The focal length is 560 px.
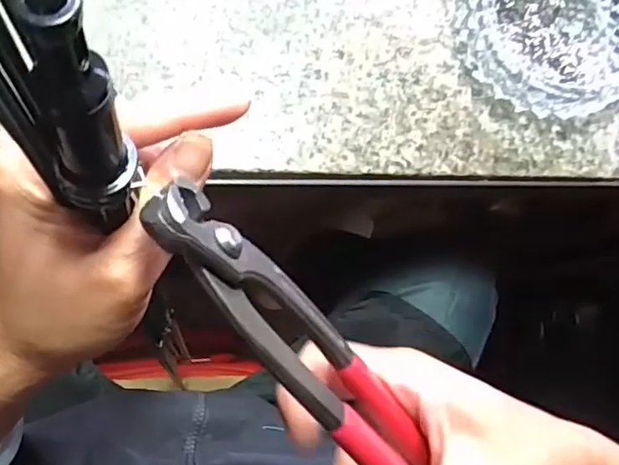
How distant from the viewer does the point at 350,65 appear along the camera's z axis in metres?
0.39

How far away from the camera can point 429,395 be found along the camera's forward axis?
21.9 centimetres

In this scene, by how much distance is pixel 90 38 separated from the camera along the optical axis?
0.35 m

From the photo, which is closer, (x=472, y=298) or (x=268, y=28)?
(x=268, y=28)

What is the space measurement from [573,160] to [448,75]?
0.339 ft

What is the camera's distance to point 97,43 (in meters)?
0.35

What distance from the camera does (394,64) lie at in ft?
1.31

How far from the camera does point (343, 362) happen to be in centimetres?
20.4

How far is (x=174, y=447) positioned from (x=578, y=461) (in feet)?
0.82

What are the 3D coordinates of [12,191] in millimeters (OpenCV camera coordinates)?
(-94, -13, 166)

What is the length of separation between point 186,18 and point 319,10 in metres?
0.09

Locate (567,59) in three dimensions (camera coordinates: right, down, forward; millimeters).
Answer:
(169, -115, 420)

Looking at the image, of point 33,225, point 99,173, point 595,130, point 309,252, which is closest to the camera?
point 99,173

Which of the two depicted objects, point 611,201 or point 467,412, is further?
point 611,201

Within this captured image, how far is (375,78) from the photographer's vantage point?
0.40m

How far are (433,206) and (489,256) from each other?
0.14 meters

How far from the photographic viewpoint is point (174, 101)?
14.00 inches

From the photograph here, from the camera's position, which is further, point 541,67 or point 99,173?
point 541,67

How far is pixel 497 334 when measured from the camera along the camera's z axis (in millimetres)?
1142

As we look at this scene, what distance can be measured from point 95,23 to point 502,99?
10.82 inches

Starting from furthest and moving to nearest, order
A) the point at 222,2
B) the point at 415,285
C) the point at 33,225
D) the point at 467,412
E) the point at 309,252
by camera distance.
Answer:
the point at 309,252
the point at 415,285
the point at 222,2
the point at 467,412
the point at 33,225

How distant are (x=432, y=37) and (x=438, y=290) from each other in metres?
0.22

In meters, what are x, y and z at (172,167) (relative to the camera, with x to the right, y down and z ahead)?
(-0.046, -0.021, 0.183)
